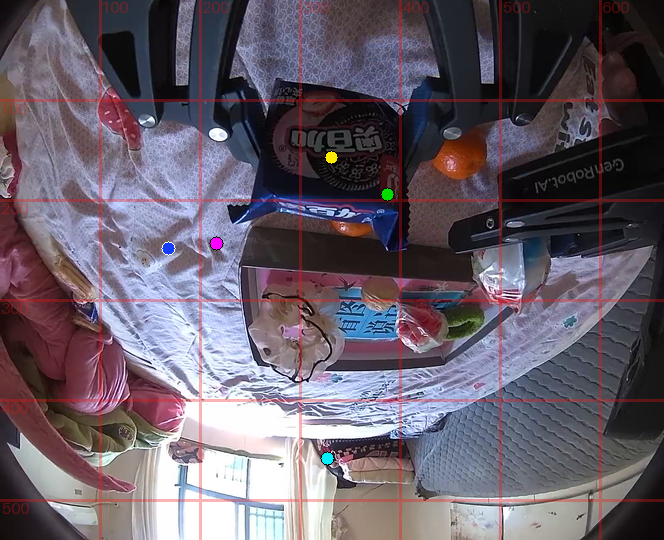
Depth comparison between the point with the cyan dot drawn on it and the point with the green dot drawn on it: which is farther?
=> The point with the cyan dot drawn on it.
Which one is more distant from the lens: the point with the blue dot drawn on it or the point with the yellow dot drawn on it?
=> The point with the blue dot drawn on it.
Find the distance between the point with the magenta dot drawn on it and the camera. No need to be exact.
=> 20 cm.
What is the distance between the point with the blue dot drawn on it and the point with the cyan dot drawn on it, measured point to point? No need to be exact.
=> 229 cm.
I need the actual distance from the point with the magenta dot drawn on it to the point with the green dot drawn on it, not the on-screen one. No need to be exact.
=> 16 cm.
